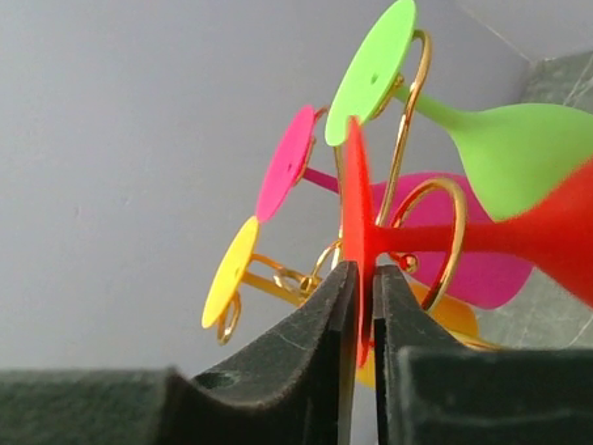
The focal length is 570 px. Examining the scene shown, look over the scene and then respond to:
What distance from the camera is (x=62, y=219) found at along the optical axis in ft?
2.19

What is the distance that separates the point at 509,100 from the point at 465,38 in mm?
112

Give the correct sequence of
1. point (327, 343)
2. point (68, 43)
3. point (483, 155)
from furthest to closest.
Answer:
point (68, 43)
point (483, 155)
point (327, 343)

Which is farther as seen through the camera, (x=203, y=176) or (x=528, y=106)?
(x=203, y=176)

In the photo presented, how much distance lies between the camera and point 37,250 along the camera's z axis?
2.181 feet

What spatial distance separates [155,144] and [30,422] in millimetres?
669

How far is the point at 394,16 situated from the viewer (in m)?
0.25

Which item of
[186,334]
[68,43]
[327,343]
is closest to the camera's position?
[327,343]

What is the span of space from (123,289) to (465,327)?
0.44 meters

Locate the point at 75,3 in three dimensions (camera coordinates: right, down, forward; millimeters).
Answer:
(-234, -236, 646)

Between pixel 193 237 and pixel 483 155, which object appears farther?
pixel 193 237

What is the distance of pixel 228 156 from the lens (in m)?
0.70

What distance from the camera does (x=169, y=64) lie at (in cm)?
67.6

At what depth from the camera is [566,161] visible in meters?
0.25

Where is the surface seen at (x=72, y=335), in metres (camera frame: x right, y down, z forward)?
(-0.245, 0.126, 0.683)

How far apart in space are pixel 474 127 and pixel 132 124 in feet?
1.63

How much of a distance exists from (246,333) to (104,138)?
0.28 meters

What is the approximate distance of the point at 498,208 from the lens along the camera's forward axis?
0.868 feet

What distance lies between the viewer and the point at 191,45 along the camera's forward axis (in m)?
0.68

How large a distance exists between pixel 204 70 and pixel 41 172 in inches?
8.19

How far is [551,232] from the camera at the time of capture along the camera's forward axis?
0.524 ft

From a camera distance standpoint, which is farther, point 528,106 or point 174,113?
point 174,113

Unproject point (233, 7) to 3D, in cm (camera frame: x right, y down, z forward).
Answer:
(-7.2, -25.5, 68.6)
